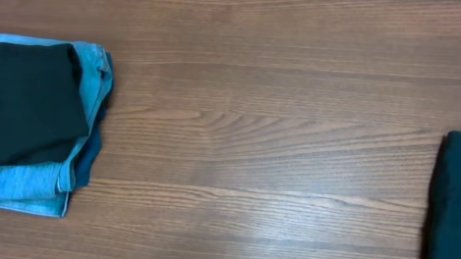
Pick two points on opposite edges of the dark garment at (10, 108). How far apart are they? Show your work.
Physical span ≈ 15.1 cm
Edge pixels: (10, 44), (10, 164)
Span in the image = 164 - 44 = 120 px
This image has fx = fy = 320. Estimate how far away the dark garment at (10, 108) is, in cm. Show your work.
Depth = focal length · physical span / span in the image = 320 · 15.1 / 120 = 40.3 cm
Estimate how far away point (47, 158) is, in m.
0.412
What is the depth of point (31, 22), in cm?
55.6
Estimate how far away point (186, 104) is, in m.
0.522
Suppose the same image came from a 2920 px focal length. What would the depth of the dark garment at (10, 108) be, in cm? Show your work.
Depth = focal length · physical span / span in the image = 2920 · 15.1 / 120 = 367.4 cm
